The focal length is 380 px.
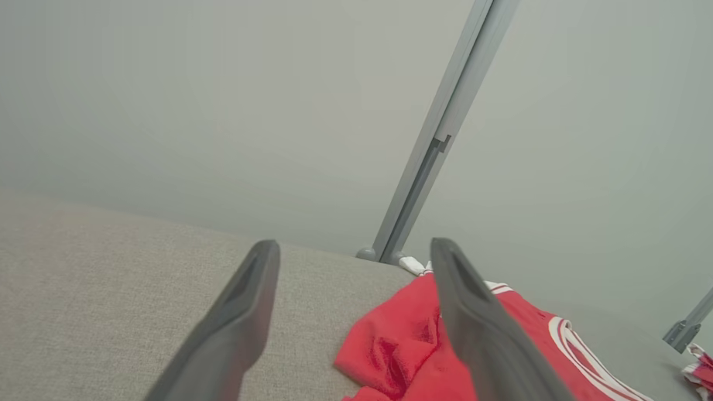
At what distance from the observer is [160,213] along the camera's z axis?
2.141 feet

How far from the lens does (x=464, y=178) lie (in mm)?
761

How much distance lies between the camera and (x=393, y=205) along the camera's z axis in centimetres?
75.0

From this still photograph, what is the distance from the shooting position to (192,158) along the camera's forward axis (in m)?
0.629

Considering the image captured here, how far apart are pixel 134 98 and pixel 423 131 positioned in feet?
1.534

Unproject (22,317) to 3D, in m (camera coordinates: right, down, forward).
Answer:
(-0.206, 0.072, 0.226)

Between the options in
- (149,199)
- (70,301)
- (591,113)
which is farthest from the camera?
(591,113)

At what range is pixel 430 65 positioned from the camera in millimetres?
650

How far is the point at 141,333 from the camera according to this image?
0.245 metres

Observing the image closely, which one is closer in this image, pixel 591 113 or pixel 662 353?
pixel 662 353

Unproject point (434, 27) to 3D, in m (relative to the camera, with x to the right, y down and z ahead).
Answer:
(0.126, -0.277, 0.626)

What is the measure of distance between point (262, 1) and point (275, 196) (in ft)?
1.000

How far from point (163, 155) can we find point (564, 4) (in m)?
0.715

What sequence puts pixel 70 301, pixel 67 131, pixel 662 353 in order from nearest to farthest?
pixel 70 301 < pixel 662 353 < pixel 67 131

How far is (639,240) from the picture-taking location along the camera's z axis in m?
0.925

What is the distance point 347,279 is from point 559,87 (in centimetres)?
58.1

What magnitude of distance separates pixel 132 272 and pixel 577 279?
0.990 meters

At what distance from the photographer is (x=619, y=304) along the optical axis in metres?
1.015

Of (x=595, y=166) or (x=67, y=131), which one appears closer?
(x=67, y=131)

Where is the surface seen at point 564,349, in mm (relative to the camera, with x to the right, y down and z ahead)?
(228, 164, 402)

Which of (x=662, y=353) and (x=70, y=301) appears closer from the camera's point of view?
(x=70, y=301)

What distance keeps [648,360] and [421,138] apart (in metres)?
0.474

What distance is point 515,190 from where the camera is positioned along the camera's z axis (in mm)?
795
